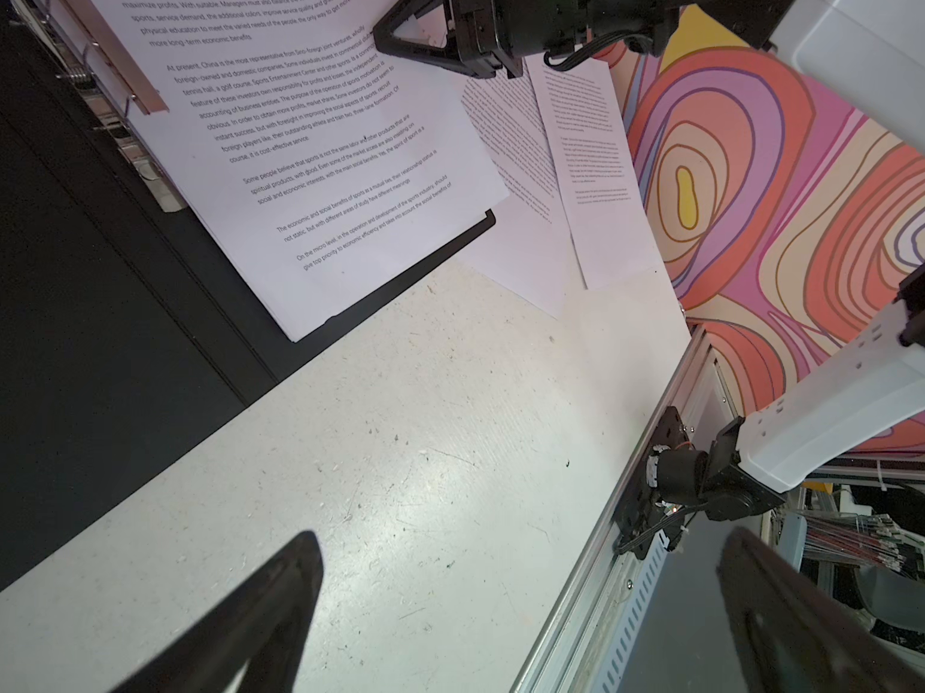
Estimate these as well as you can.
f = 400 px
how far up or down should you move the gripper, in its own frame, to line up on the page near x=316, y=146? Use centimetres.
Up: 6.9 centimetres
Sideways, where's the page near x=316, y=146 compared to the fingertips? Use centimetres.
Left: 13.8 centimetres
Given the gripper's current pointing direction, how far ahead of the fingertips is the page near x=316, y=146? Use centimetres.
Around 24.8 centimetres
